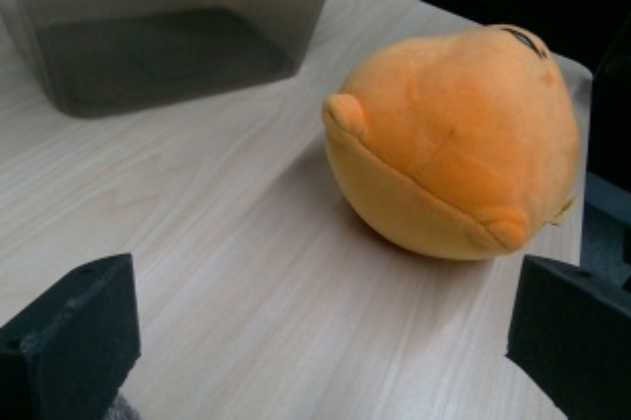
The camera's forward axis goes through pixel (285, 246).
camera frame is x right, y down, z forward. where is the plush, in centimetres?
(7.2, -5.2, 19.2)
